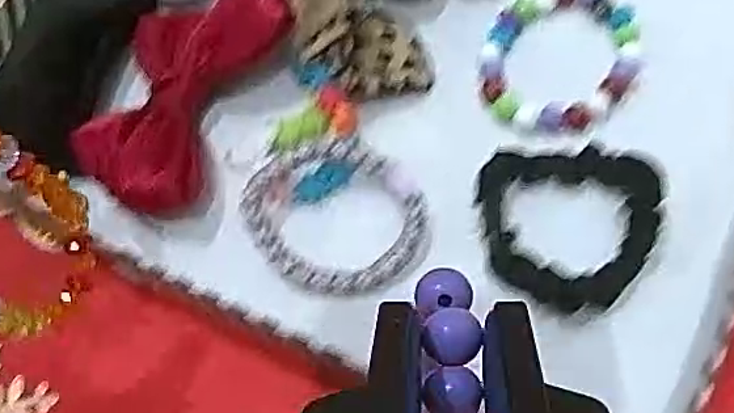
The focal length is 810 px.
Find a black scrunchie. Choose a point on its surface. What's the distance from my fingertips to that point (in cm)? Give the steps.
Where the fingertips would meet: at (441, 345), depth ≈ 12.9 cm
Black scrunchie: at (619, 172), depth ≈ 27.1 cm
Forward = object depth − fingertip depth = 27.1 − 12.9 = 14.2 cm
Right of the fingertips ≈ 6.2 cm
Down from the fingertips ≈ -1.9 cm
Total distance = √(forward² + right² + down²) = √(14.2² + 6.2² + (-1.9)²) = 15.6 cm
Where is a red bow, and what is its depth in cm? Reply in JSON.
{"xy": [138, 154], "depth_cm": 29.4}
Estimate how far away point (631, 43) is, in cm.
30.6
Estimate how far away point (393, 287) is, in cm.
26.9
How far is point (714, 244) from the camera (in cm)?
26.1
